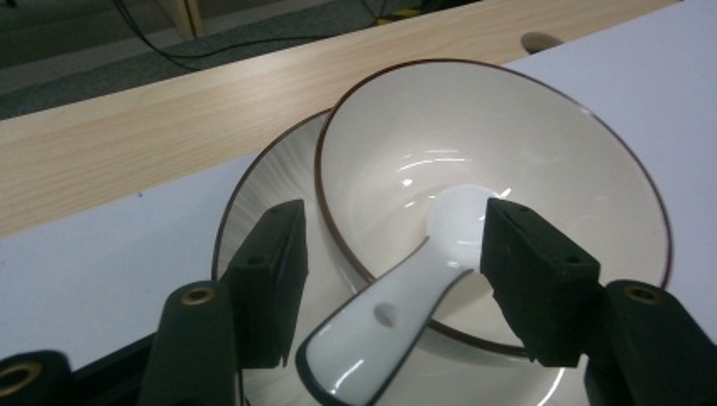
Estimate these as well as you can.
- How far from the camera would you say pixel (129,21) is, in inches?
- 45.7 inches
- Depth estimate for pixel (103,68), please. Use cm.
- 114.7 centimeters
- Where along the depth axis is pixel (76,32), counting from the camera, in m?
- 1.211 meters
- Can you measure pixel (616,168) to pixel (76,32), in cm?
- 159.1 centimeters
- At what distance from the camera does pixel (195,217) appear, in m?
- 0.175 meters
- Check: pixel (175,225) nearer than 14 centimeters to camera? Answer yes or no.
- No
